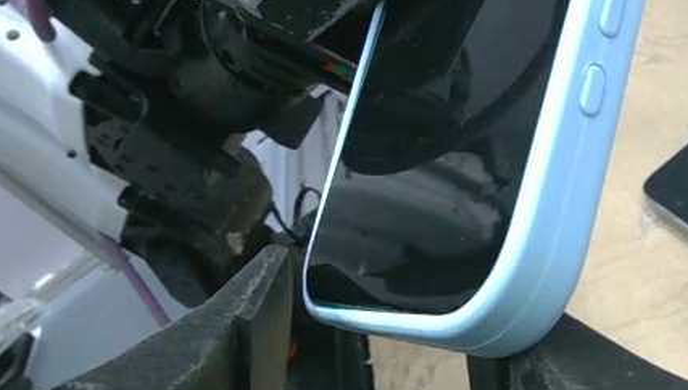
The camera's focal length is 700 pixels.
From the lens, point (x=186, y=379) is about 8 cm away.
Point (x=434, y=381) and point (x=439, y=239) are 29 cm apart.
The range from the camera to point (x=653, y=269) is 33 cm.
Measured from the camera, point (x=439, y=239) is 11 cm away.
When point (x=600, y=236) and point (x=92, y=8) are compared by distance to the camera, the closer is point (x=92, y=8).
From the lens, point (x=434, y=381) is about 38 cm away.
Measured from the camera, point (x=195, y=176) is 31 cm away.
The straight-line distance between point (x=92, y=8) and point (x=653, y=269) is 27 cm.
